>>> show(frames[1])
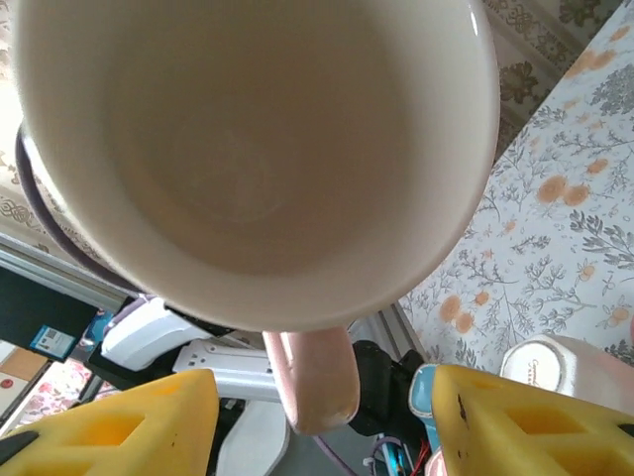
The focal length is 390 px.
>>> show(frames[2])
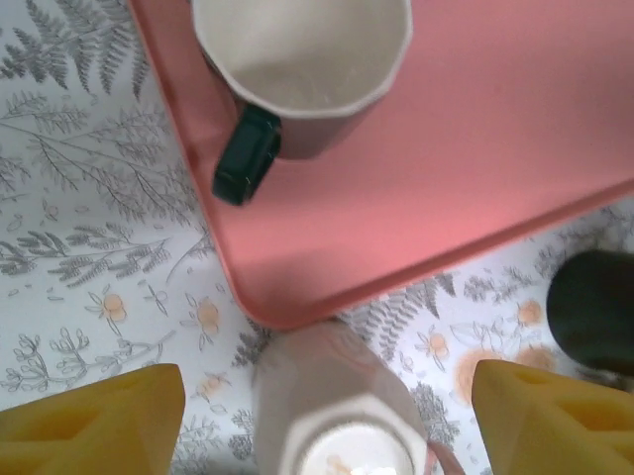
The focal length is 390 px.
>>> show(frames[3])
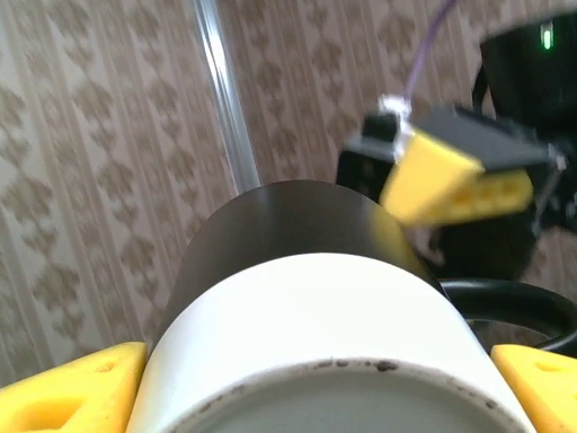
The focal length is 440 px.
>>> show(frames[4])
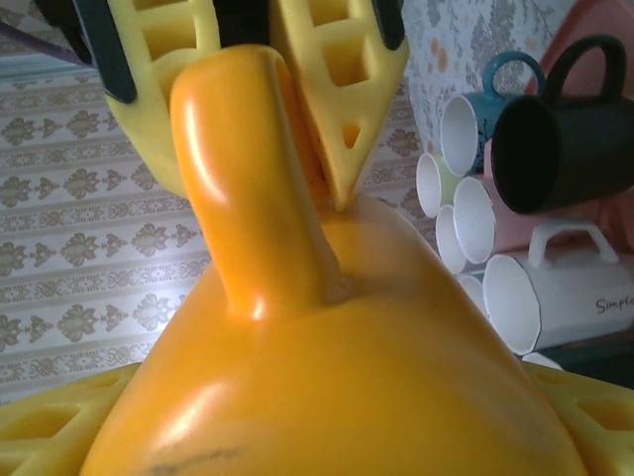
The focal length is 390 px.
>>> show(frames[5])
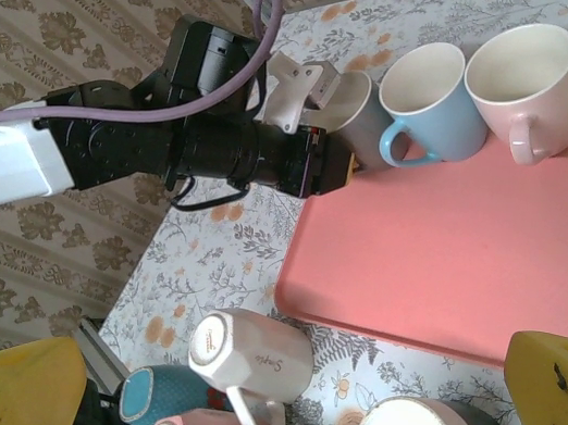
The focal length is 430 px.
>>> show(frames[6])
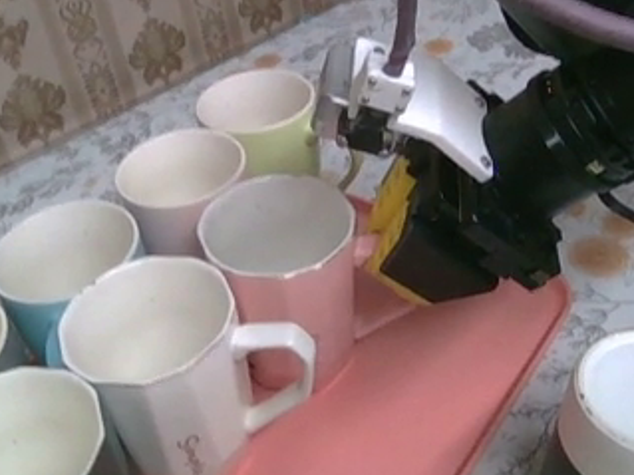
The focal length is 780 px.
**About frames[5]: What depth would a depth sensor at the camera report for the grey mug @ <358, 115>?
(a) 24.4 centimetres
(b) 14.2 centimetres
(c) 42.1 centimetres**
(c)

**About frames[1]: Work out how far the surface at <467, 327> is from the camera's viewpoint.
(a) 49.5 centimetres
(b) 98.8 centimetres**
(a)

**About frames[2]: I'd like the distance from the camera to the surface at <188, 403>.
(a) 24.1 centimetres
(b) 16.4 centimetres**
(a)

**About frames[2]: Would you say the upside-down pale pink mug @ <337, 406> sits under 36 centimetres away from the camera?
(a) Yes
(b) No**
(a)

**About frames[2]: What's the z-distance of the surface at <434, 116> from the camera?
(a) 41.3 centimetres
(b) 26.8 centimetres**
(b)

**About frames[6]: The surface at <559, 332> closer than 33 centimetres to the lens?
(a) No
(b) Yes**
(a)

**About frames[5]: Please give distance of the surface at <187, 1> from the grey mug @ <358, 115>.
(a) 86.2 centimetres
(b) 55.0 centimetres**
(b)

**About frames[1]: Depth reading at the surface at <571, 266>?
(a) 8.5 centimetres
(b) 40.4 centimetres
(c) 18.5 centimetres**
(b)

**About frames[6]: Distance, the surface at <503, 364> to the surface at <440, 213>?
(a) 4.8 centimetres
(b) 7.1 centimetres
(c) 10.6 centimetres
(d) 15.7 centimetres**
(d)

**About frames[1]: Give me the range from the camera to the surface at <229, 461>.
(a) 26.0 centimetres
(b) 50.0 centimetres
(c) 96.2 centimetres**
(c)

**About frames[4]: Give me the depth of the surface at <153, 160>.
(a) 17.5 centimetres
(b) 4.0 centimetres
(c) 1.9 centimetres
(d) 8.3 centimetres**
(d)

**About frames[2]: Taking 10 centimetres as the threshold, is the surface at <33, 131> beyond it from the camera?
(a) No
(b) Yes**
(b)

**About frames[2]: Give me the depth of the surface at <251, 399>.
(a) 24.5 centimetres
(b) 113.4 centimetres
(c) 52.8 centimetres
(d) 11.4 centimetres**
(a)

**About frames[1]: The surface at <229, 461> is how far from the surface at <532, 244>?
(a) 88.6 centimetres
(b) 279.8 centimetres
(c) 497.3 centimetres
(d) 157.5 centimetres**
(a)

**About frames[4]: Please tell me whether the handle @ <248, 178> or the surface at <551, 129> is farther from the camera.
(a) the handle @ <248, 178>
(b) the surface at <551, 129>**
(b)

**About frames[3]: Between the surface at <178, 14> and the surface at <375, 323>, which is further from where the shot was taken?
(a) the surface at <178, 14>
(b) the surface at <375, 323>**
(a)

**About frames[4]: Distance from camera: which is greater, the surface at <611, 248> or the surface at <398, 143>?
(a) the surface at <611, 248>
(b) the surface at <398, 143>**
(b)

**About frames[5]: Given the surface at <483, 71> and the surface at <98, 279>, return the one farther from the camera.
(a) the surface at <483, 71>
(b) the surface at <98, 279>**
(b)

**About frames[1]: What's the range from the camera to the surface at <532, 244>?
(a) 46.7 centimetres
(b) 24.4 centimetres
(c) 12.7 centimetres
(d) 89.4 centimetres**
(a)

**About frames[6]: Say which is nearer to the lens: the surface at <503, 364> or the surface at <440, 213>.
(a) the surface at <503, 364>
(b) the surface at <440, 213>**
(b)

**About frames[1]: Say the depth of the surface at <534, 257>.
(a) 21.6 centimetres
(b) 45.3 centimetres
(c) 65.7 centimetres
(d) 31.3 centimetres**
(b)

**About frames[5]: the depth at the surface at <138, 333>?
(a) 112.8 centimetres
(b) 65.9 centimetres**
(b)

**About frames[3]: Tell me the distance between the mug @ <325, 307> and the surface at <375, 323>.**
0.8 centimetres

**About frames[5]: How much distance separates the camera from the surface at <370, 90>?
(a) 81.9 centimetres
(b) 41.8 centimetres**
(b)

